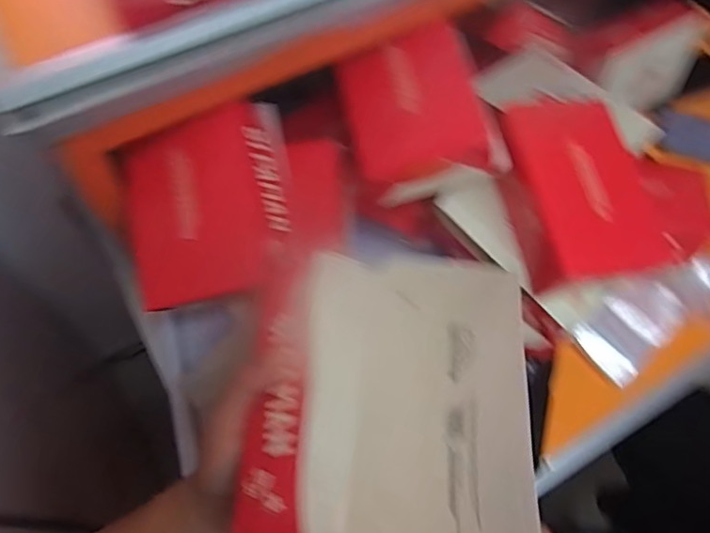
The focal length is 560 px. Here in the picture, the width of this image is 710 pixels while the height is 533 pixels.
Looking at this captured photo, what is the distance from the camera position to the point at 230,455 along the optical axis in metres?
0.36

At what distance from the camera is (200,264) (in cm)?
46.3

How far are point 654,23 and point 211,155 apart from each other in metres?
0.61

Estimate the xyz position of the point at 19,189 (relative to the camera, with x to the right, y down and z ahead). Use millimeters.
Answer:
(-468, -109, 762)

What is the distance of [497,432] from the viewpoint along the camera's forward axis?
332mm

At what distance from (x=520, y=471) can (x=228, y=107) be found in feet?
1.13

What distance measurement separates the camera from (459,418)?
1.207 ft

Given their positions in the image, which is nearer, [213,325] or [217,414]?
[217,414]

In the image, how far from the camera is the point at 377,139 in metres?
0.50

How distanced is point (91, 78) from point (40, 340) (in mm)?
701

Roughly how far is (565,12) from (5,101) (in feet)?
2.10

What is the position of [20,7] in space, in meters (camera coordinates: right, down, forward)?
(-0.269, -0.208, 0.433)

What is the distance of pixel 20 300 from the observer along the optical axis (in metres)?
0.86

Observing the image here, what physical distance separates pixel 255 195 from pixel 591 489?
3.932ft

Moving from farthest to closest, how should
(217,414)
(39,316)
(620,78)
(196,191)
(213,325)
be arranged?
(39,316)
(620,78)
(213,325)
(196,191)
(217,414)

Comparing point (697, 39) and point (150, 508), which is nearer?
point (150, 508)

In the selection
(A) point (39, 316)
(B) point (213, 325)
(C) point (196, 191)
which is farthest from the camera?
(A) point (39, 316)

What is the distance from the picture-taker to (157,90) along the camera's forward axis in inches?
16.19

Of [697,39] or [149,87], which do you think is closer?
[149,87]

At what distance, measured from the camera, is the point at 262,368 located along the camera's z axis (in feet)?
1.20

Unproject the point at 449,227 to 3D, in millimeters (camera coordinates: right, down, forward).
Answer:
(92, -40, 550)

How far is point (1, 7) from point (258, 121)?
21.7 centimetres

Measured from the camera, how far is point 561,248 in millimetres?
494
